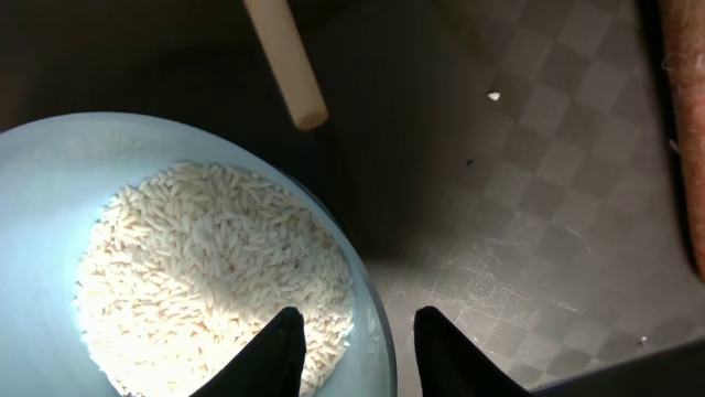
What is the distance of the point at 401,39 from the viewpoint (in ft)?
0.355

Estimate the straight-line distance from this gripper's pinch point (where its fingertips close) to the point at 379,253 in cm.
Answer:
3.3

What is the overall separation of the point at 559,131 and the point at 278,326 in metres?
0.100

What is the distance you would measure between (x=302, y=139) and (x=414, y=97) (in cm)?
3.8

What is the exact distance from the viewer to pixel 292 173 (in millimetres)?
119

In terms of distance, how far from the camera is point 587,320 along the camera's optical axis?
0.404 ft

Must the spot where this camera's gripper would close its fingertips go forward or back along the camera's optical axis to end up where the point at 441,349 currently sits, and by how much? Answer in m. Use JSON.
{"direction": "back", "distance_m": 0.023}

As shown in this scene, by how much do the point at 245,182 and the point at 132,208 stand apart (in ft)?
0.120

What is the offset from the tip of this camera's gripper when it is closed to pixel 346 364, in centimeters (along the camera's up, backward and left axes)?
(-1.9, -2.0, 0.2)

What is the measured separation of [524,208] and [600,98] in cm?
4.0

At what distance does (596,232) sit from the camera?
11.6 cm

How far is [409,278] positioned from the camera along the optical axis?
124 mm

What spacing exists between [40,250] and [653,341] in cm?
20.4

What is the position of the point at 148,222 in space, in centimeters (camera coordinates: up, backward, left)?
(-0.7, -11.0, 6.4)

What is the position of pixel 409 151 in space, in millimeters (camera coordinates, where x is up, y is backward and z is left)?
(15, -115, -17)

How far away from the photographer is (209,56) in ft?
0.371

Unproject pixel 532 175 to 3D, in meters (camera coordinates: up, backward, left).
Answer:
(0.008, -0.114, -0.057)

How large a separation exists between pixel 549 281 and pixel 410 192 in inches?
2.24

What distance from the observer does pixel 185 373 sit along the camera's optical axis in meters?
0.117

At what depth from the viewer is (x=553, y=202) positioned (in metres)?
0.115

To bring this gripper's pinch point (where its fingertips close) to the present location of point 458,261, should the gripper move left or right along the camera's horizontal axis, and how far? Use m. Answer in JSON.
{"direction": "right", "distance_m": 0.036}

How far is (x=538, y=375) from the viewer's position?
0.129 meters
